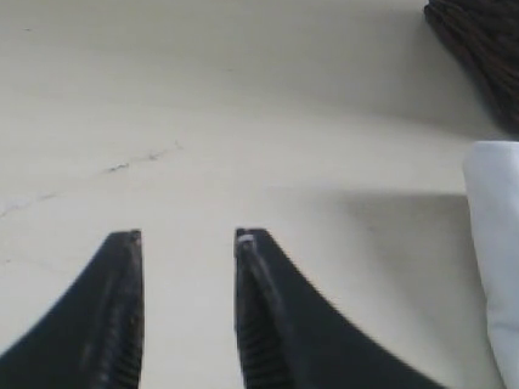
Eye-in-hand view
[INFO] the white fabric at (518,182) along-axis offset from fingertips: 19 centimetres
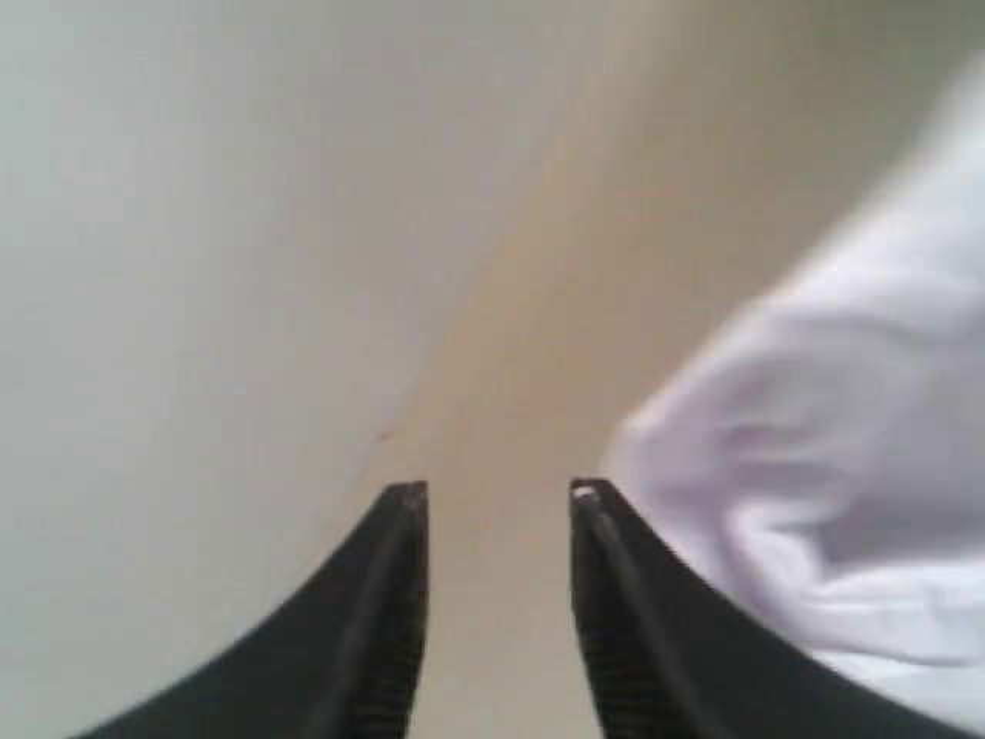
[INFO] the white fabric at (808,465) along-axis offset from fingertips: 17 centimetres
